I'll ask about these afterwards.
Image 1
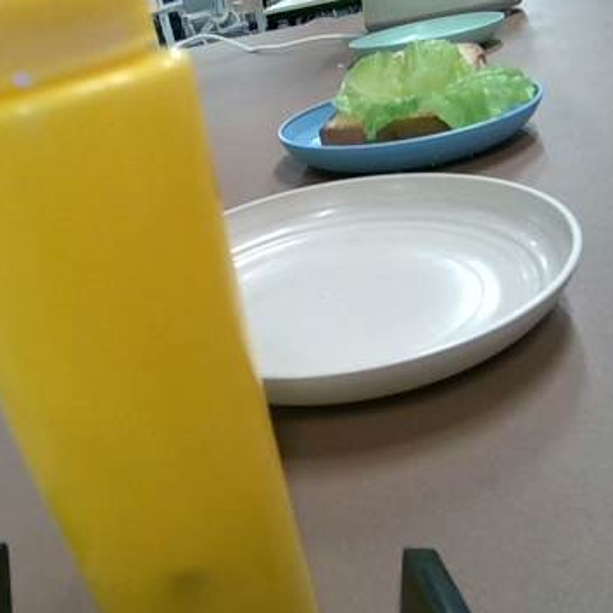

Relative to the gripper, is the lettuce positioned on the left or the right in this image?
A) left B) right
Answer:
B) right
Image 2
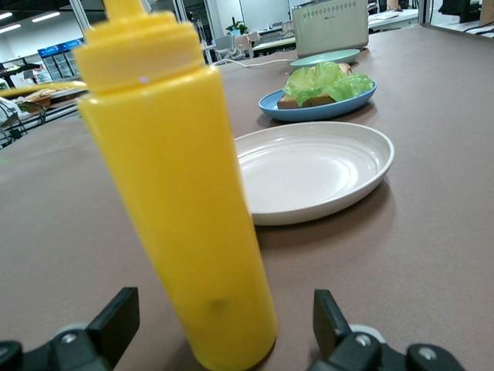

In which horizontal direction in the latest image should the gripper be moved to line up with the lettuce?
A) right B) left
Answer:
A) right
